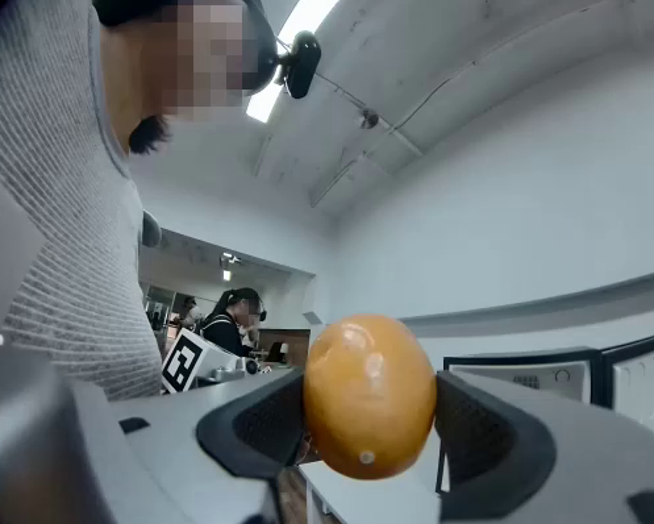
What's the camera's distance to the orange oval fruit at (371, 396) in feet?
0.2
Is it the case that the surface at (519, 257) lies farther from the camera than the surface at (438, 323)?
No
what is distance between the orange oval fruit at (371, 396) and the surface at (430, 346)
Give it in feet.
4.9
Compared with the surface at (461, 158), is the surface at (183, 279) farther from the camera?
Yes
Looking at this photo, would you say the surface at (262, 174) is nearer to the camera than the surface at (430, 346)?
No
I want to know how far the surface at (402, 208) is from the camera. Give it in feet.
6.1
